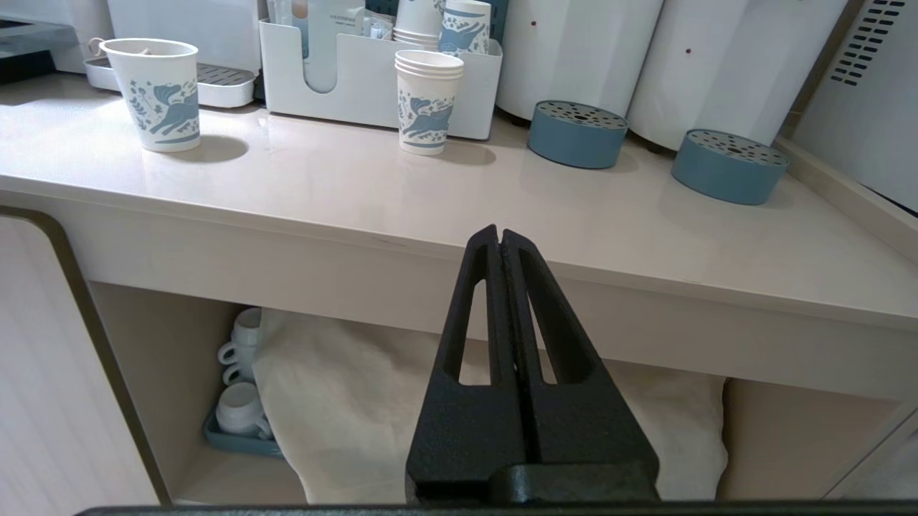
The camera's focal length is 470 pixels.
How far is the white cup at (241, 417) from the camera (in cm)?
70.5
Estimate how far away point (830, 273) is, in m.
0.432
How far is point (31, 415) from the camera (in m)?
0.536
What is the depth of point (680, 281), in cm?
38.3
